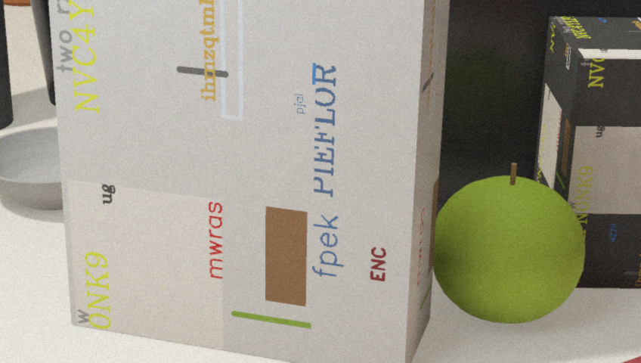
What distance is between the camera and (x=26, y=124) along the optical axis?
2.649 feet

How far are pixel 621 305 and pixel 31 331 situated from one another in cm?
28.6

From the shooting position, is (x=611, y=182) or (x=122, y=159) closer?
(x=122, y=159)

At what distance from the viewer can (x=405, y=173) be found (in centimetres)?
47.7

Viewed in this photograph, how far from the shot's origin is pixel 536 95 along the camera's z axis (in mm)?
643

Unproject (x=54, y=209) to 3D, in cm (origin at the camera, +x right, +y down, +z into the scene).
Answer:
(-15.2, 1.6, 67.3)

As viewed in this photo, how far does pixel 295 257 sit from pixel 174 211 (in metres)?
0.057

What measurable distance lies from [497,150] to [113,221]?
23.4 cm

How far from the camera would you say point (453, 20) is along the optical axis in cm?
62.9

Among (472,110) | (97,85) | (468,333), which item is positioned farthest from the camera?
(472,110)

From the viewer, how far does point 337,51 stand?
1.529 feet

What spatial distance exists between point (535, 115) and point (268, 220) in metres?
0.208

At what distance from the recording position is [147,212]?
519mm

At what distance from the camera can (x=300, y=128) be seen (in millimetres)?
483

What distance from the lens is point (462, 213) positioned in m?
0.541

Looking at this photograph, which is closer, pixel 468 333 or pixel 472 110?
pixel 468 333

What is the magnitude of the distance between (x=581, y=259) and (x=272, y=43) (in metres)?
0.182

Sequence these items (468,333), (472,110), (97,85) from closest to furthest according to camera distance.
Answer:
(97,85), (468,333), (472,110)

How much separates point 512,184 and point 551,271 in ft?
0.149

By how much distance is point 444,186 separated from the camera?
2.185 ft

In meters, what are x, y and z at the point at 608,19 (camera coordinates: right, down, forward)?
(0.150, -0.085, 0.616)

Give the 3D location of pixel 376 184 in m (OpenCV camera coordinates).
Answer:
(0.023, 0.001, 0.483)
